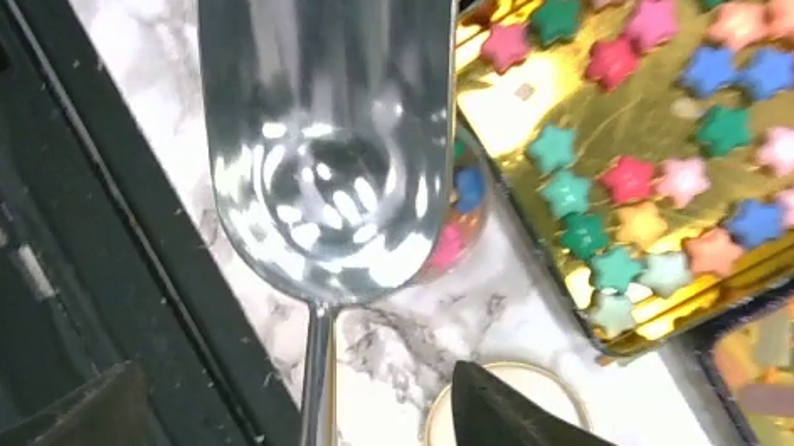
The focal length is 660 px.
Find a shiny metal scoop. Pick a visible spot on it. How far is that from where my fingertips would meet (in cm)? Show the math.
Where the fingertips would meet: pixel (295, 380), depth ≈ 14.9 cm
Shiny metal scoop: pixel (327, 24), depth ≈ 14.5 cm
Forward = object depth - fingertip depth = 14.5 - 14.9 = -0.4 cm
Right of the fingertips ≈ 0.7 cm
Down from the fingertips ≈ -7.9 cm
Straight-line distance = √(forward² + right² + down²) = √((-0.4)² + 0.7² + (-7.9)²) = 7.9 cm
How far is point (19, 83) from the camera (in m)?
0.40
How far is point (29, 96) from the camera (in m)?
0.40
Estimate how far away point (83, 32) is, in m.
0.39
